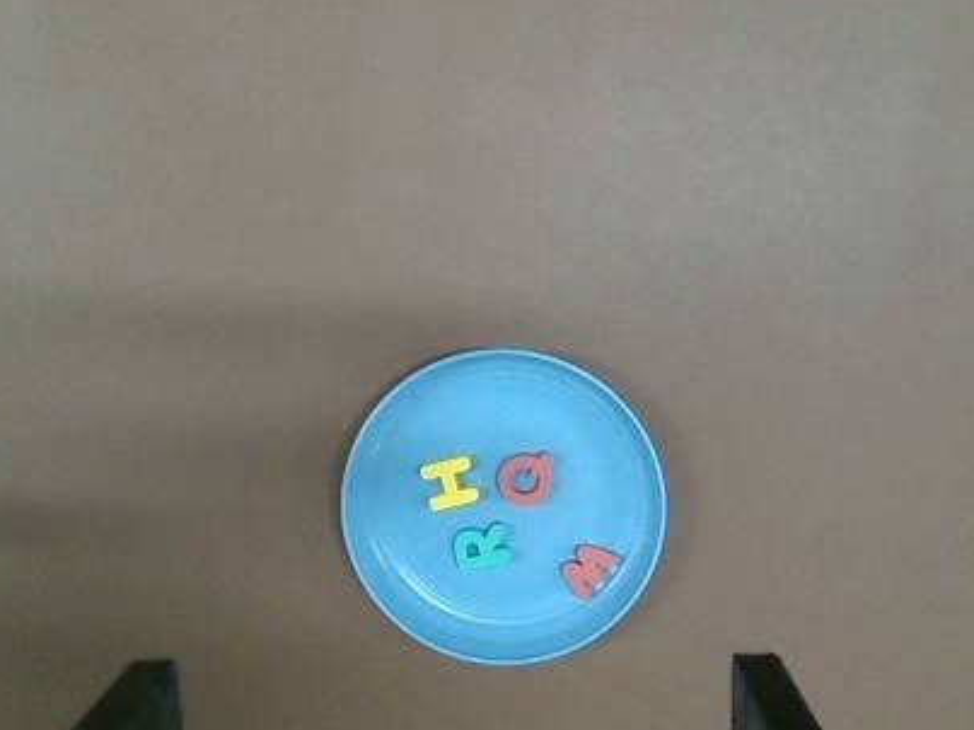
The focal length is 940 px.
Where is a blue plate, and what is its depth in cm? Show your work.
Pixel: (501, 479)
Edge pixels: (341, 507), (665, 507)
Apparent span = 665 - 341 = 324 px
Physical span: about 19.7 cm
Distance = focal length * physical span / apparent span = 940 * 19.7 / 324 = 57.2 cm
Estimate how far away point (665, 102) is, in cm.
56.1
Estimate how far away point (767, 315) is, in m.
0.573
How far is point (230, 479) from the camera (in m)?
0.594
